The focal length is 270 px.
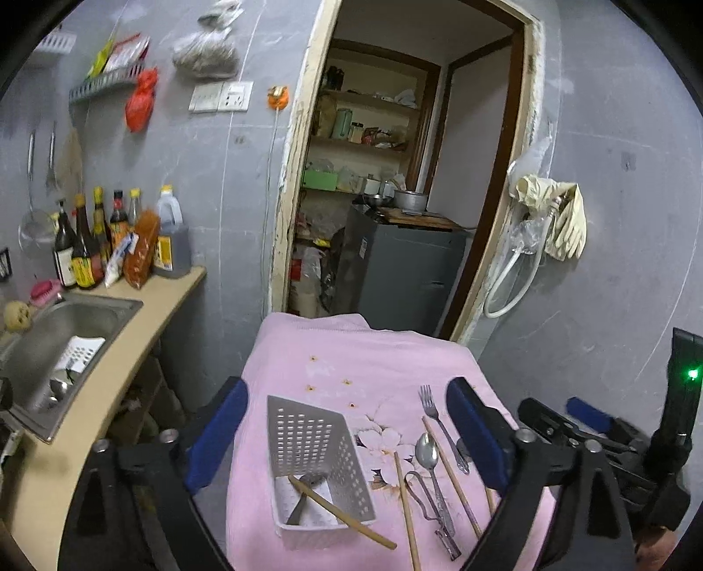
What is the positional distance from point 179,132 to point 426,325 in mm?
1384

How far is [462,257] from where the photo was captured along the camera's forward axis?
4.118 feet

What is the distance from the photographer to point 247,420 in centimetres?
34.4

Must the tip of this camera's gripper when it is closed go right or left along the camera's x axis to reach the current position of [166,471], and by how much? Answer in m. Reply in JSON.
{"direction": "left", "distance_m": 0.052}

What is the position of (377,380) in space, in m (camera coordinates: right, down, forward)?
(0.054, 0.132, 0.471)

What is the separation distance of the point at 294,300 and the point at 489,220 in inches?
50.96

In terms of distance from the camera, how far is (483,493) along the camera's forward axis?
28.9cm

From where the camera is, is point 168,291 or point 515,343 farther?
point 515,343

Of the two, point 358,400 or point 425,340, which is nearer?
point 358,400

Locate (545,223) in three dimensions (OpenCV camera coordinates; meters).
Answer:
(0.586, -0.244, 0.613)

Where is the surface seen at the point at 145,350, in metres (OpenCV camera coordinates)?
(-0.380, 0.083, 0.402)

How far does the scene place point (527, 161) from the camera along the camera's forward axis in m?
0.625

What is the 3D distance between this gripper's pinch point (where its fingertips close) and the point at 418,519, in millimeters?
284

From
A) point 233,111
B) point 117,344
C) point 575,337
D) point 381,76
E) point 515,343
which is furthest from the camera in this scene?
point 381,76

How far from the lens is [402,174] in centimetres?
173.5

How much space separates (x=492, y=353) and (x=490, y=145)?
0.982m

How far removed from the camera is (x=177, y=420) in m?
0.899

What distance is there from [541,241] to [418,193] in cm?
85.1

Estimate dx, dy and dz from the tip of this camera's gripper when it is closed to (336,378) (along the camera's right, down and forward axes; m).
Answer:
(-0.018, 0.089, 0.321)

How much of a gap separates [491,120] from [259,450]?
1542 mm

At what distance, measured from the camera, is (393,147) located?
1740mm

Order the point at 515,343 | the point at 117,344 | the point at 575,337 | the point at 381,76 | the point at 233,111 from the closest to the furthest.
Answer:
1. the point at 117,344
2. the point at 233,111
3. the point at 575,337
4. the point at 515,343
5. the point at 381,76

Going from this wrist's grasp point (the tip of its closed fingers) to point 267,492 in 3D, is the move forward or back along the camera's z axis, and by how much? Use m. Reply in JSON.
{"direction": "forward", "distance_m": 0.132}

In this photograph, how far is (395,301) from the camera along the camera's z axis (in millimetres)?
1294

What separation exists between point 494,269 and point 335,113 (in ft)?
5.117

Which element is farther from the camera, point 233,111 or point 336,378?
point 233,111

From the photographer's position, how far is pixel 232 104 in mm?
503
